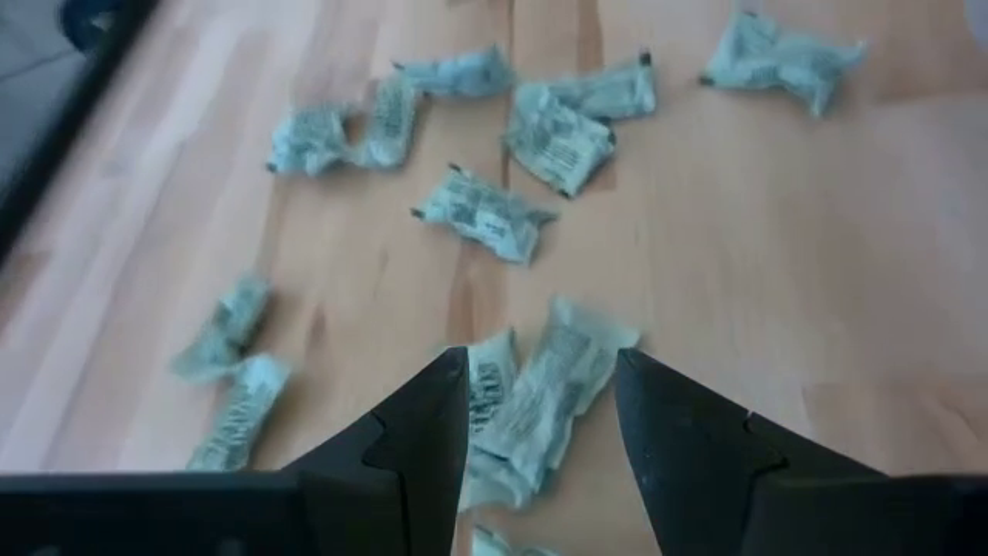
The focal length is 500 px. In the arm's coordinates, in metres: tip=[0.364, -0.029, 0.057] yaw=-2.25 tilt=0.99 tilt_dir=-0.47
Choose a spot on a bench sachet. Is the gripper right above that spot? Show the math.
Bench sachet: pixel (544, 388)
Where the gripper would land: (585, 438)
Error right in the image ≈ -0.010 m
Error up in the image ≈ 0.012 m
Image right, in the arm's axes = (cos(yaw), sin(yaw)) = (cos(-2.25), sin(-2.25)) = (-0.628, -0.778)
Image up, in the arm's axes = (-sin(yaw), cos(yaw)) = (0.778, -0.628)
Move = error right * image right + error up * image up = -0.010 * (-0.628, -0.778) + 0.012 * (0.778, -0.628) = (0.016, 0.000) m
New position = tip + move = (0.364, -0.029) + (0.016, 0.000) = (0.380, -0.029) m
Length of the move = sqrt(0.016^2 + 0.000^2) = 0.016 m
Lined up (within 0.02 m)? 0.016 < 0.02, so yes
